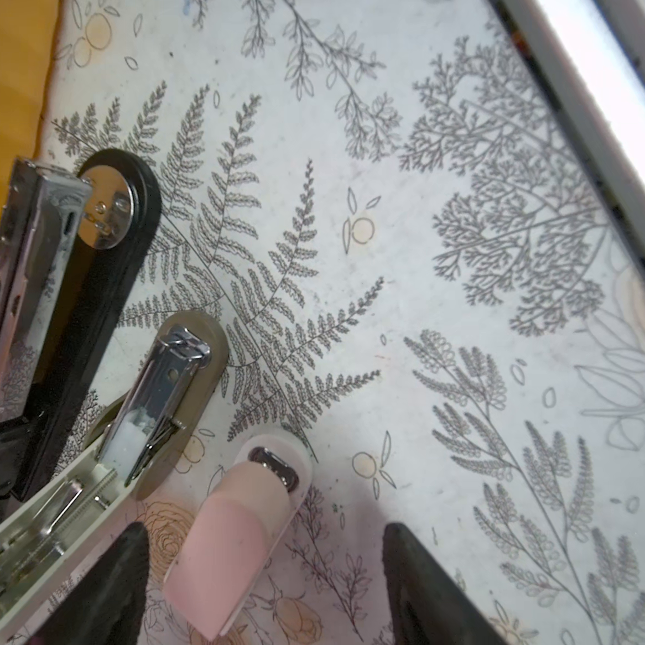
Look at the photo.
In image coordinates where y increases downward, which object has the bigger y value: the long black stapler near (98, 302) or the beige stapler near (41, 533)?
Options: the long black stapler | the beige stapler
the beige stapler
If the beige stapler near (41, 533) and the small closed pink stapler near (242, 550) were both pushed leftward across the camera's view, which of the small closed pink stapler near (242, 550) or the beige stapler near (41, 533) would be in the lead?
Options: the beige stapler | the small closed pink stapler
the beige stapler
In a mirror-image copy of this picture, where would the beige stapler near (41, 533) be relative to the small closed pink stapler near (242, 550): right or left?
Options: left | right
right
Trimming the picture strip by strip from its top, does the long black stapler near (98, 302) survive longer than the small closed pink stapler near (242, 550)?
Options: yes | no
no
